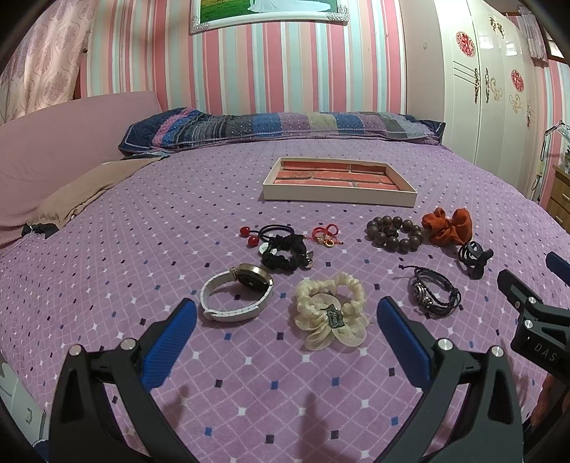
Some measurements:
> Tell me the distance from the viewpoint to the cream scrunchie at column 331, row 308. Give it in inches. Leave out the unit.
7.9
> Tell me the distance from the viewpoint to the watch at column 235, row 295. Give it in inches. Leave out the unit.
9.3
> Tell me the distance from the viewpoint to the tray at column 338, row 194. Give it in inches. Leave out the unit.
16.8
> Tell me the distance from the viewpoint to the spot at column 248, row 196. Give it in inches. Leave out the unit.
19.1
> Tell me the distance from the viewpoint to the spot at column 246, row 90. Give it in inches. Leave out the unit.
60.9
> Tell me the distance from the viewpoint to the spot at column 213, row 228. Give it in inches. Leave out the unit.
14.3
